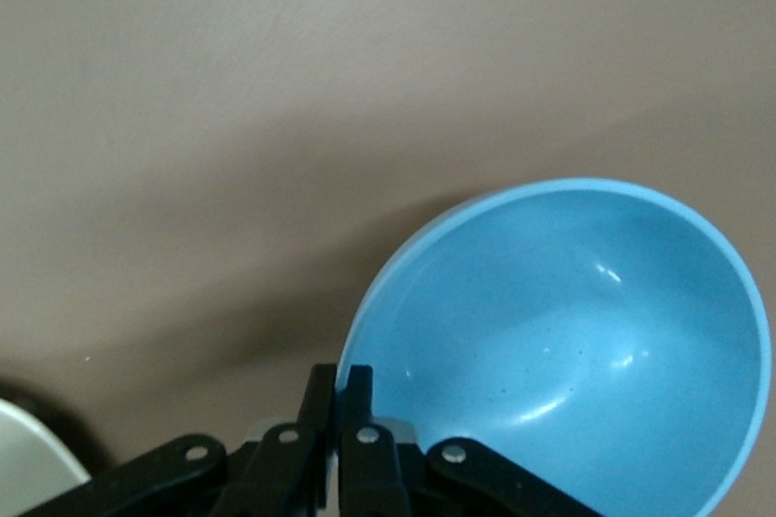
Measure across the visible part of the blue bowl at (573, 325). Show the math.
True size ≈ 12.2 cm
Edge pixels: (386, 266), (765, 401)
Size in the image = √((765 − 386)² + (401 − 266)²) = 402 px
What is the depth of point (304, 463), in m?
0.109
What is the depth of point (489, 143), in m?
0.227
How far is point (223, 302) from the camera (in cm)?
23.2
